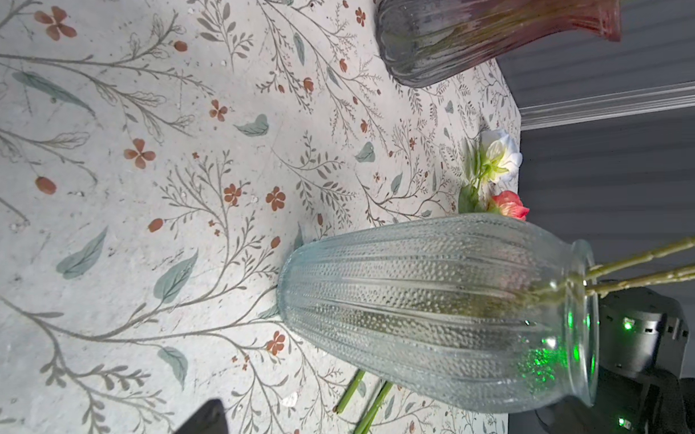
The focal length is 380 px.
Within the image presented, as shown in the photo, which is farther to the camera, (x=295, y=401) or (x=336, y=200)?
(x=336, y=200)

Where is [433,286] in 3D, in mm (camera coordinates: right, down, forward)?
(45, 32, 193)

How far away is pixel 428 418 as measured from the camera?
18.33 inches

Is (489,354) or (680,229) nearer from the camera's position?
(489,354)

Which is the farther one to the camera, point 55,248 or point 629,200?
point 629,200

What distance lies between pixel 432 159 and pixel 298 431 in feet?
1.07

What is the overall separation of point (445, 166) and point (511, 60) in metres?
0.41

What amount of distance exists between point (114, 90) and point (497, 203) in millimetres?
569

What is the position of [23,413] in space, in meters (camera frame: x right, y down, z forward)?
(-0.133, 0.076, 0.180)

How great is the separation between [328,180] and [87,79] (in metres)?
0.17

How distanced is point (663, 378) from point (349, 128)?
33.2 centimetres

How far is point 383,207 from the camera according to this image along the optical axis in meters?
0.40

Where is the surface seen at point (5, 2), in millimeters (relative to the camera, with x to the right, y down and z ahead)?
(-141, -84, 174)

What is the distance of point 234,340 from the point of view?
0.848ft

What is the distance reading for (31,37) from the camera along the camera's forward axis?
0.18 metres

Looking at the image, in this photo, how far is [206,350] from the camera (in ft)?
0.80

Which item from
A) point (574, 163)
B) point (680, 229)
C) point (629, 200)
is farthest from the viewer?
point (574, 163)

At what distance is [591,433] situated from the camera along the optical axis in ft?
0.25

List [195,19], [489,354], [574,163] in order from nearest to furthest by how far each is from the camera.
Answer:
[489,354]
[195,19]
[574,163]

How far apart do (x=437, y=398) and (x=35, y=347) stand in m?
0.19

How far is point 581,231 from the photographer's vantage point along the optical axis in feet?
2.57

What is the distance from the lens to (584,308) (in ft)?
0.53

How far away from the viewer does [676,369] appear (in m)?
0.29
